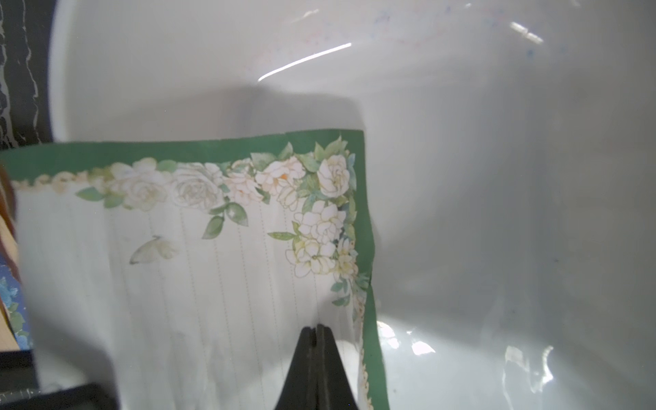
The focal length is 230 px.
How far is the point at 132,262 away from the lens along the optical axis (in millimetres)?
73

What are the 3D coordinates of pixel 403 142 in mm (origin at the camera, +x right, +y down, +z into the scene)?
(34, -24, 92)

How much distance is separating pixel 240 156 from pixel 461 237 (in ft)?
0.291

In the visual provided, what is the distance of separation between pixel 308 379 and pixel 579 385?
10.6 centimetres

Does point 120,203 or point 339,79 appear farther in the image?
point 339,79

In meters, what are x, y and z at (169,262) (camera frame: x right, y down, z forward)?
(-0.050, 0.017, 0.077)

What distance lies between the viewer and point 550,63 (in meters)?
0.076

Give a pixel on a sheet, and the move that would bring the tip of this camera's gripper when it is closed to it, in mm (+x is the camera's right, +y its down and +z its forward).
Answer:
(212, 283), offset (-39, -25, -12)

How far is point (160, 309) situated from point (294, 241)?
50mm

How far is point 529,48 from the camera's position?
0.253 ft

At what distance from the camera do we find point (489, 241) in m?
0.088

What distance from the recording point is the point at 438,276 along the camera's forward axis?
9.5 cm

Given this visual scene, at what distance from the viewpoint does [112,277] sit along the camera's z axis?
0.072m

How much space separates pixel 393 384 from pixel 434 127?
10.8 centimetres

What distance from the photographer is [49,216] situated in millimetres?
67

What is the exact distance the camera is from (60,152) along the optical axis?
66mm

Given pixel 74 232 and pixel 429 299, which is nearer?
pixel 74 232
